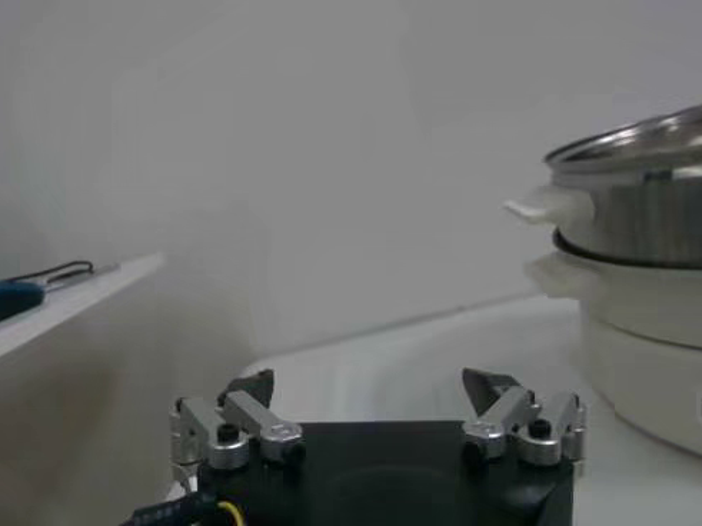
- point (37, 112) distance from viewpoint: 68 centimeters.
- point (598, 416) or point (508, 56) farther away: Point (508, 56).
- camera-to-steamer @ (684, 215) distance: 28 centimeters.
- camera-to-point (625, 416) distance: 38 centimeters.
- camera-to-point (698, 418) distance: 31 centimeters.
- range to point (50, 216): 72 centimeters.
